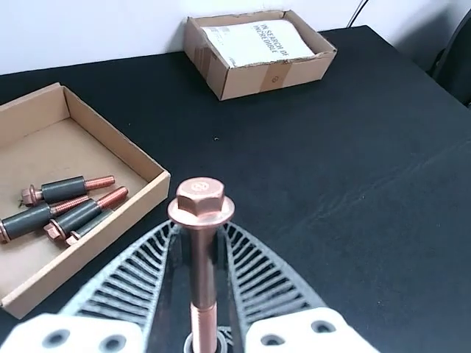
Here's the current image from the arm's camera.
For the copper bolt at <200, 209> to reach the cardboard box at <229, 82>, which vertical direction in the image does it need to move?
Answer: Up.
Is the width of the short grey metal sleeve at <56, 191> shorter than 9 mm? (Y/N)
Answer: N.
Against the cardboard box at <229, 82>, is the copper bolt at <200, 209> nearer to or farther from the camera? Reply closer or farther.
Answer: Closer.
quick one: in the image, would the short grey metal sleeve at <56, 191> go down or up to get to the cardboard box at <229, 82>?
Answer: Up.
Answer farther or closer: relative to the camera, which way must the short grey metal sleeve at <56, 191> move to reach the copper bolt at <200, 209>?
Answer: Closer.
